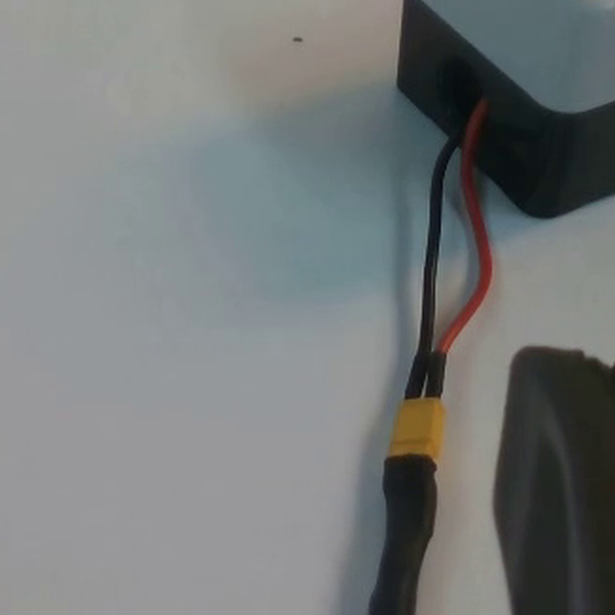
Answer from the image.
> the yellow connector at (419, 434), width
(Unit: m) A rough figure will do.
roughly 0.01 metres
